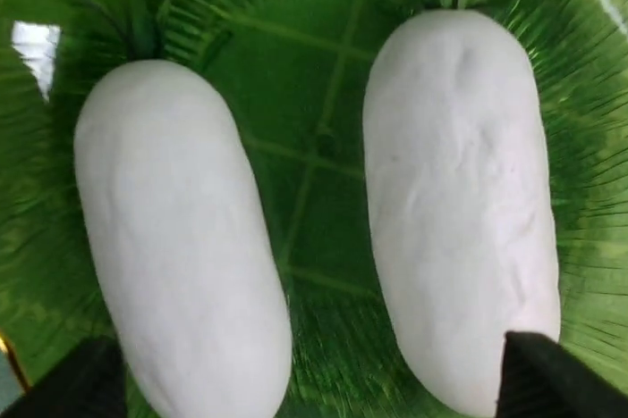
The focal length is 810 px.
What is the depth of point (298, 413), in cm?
27.9
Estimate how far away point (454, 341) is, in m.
0.24
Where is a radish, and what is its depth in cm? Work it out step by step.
Pixel: (461, 213)
Edges: (441, 10), (479, 417)
Size in pixels = sqrt((479 - 441)**2 + (417 - 10)**2) = 409 px
Physical size ~ 12.3 cm
Depth = focal length * physical size / size in pixels = 810 * 12.3 / 409 = 24.4 cm
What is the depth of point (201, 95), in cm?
23.6
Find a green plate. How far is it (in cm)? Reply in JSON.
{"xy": [623, 20], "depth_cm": 26.0}
